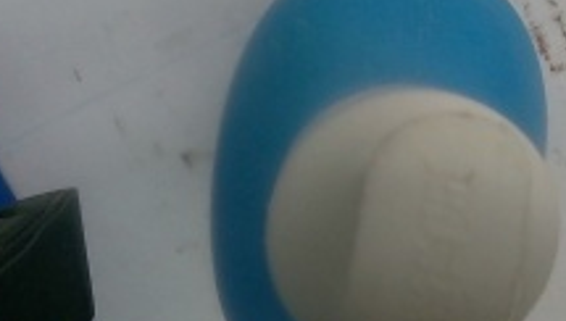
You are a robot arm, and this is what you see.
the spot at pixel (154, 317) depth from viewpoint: 270 millimetres
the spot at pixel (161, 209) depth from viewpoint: 259 millimetres
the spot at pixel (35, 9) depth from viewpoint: 242 millimetres
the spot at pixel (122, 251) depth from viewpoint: 264 millimetres
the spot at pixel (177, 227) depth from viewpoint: 261 millimetres
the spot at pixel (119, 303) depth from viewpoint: 269 millimetres
